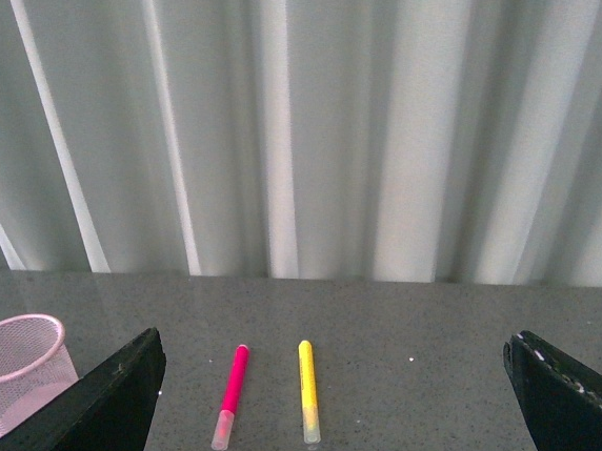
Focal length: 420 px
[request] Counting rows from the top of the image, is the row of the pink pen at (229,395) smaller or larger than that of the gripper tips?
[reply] The row number is larger for the pink pen at (229,395).
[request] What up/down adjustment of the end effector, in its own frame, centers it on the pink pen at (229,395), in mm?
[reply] You'd move 285 millimetres down.
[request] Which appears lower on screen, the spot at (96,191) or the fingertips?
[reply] The fingertips are lower in the picture.
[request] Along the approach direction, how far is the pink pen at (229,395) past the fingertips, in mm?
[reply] 228 millimetres.
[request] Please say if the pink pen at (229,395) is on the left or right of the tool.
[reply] From what I can see, left.
